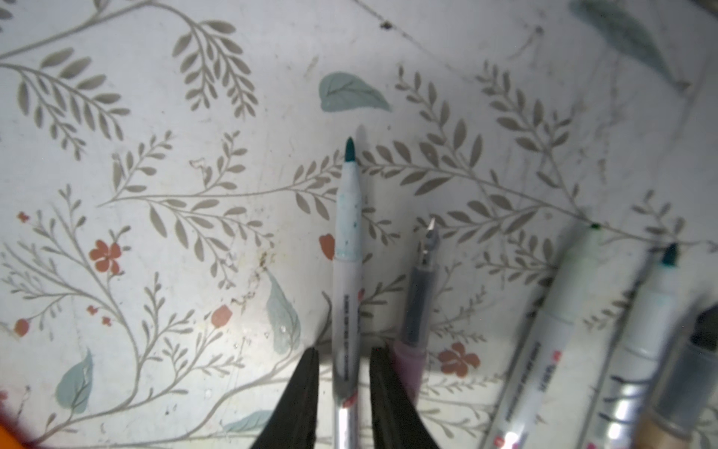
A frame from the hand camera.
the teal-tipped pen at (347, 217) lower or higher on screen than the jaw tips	higher
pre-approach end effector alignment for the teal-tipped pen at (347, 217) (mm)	right by 2 and up by 50
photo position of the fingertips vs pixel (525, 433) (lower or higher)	higher
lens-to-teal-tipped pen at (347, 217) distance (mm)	84
